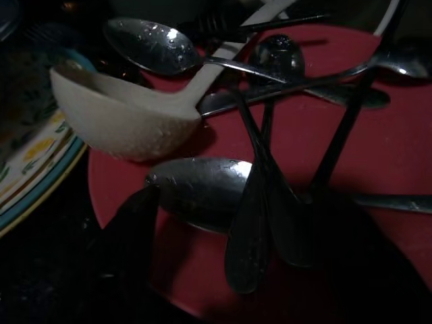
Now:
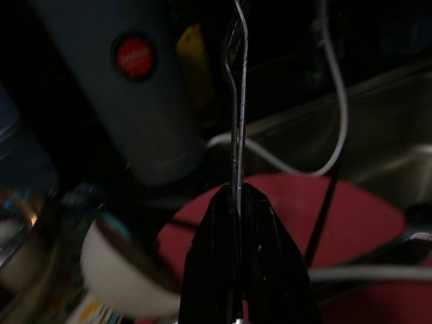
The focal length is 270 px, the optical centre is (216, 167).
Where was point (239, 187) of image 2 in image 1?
on the gripper
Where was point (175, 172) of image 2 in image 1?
[172, 11]
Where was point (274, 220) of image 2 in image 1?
on the gripper
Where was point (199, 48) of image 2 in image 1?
out of view
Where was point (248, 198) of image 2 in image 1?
on the gripper
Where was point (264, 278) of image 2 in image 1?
on the gripper
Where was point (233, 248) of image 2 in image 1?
on the gripper
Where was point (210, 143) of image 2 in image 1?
out of view
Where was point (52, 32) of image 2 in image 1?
out of view
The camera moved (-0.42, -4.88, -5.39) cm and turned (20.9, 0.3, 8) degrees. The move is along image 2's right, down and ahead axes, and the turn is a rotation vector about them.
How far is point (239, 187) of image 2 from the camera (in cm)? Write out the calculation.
Same point in image 1: it moves with the camera, so can't triangulate
Estimated depth ≈ 9.5 cm
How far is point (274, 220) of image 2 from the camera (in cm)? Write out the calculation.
Same point in image 1: it moves with the camera, so can't triangulate
Estimated depth ≈ 8.0 cm
